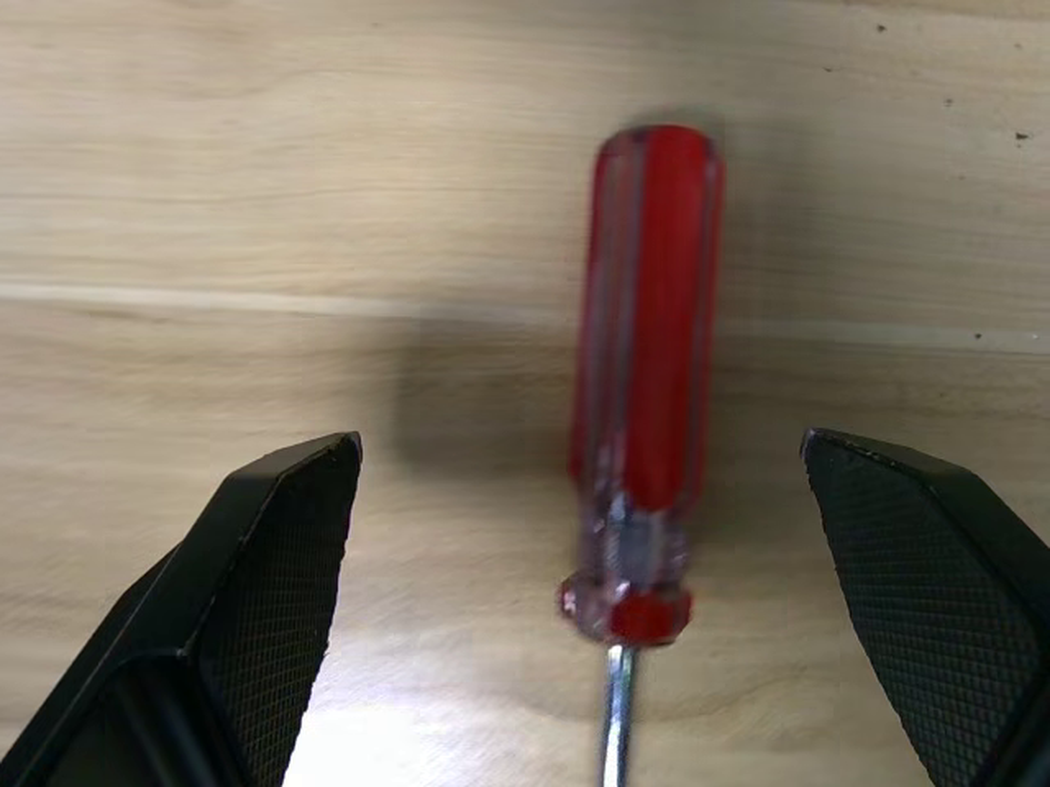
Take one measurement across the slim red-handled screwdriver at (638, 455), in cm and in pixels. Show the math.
True span ≈ 2.2 cm
Edge pixels: (570, 450), (704, 460)
Span in pixels = √((704 − 570)² + (460 − 450)²) = 134 px
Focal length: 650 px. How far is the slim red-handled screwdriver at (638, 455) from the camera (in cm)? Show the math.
Distance = focal length × true span / span in pixels = 650 × 2.2 / 134 = 10.7 cm
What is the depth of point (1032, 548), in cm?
6.4
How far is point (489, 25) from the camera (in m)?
0.118
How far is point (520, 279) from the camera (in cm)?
11.7
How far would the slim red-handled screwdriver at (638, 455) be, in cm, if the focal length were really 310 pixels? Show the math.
Distance = focal length × true span / span in pixels = 310 × 2.2 / 134 = 5.1 cm
